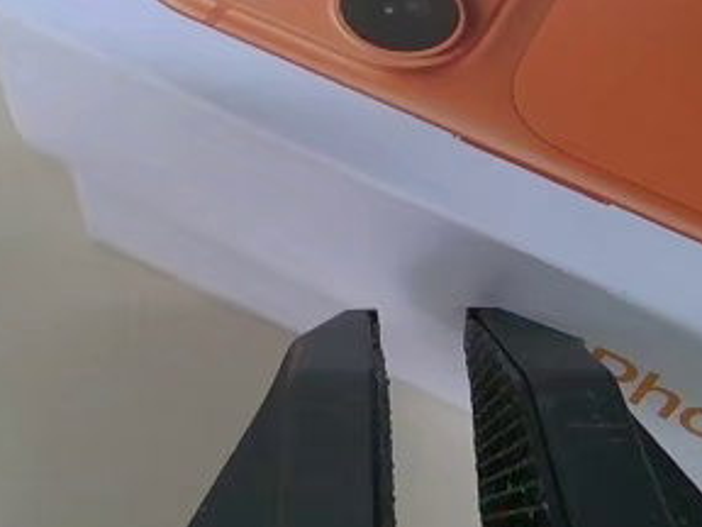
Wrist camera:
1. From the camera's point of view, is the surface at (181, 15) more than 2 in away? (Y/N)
Y
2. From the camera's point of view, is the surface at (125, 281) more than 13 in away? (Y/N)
N
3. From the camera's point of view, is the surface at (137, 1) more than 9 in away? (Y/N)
N
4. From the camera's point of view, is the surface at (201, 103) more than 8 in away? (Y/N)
N
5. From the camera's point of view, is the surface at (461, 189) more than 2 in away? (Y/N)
Y
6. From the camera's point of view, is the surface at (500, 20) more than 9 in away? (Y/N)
N
